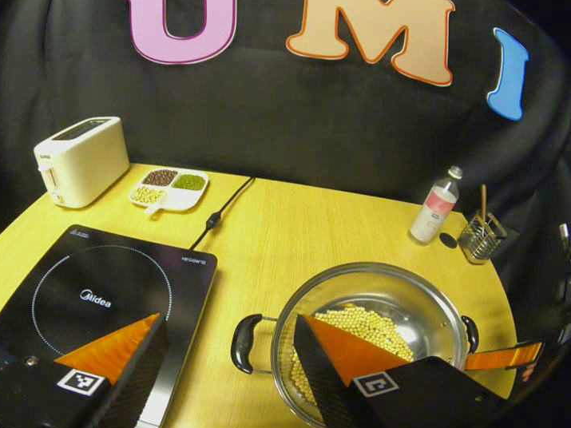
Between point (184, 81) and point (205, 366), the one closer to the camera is point (205, 366).
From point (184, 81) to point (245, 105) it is 0.142 m.
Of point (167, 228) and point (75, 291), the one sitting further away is point (167, 228).
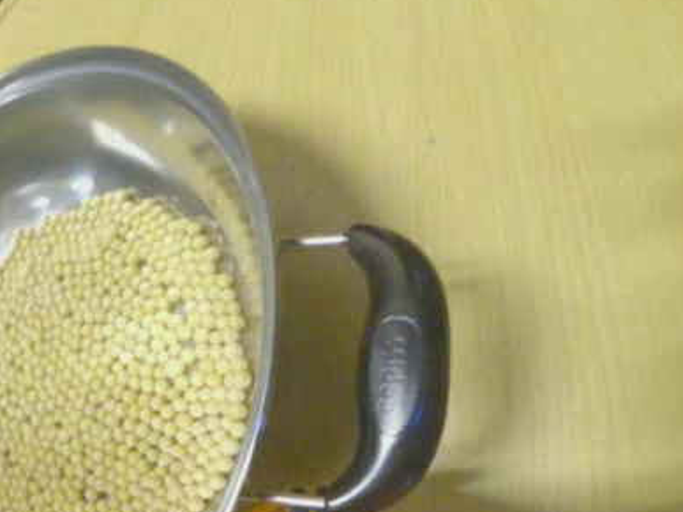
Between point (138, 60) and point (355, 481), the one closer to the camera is point (355, 481).
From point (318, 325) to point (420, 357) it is 0.094 m.
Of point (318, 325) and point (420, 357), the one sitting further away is point (318, 325).
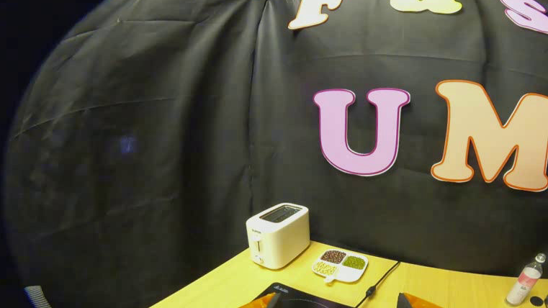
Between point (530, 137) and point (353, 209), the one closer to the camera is point (530, 137).
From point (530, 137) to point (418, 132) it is 0.303 m.
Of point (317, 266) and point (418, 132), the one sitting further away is point (317, 266).
